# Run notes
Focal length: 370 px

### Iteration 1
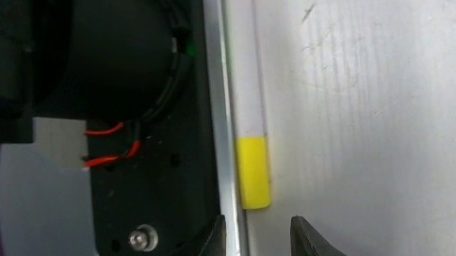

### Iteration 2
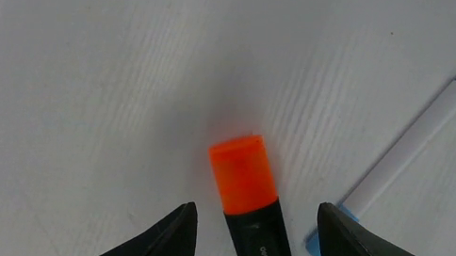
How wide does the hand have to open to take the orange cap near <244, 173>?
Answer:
0.026 meters
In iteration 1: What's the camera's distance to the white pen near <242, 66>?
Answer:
0.160 meters
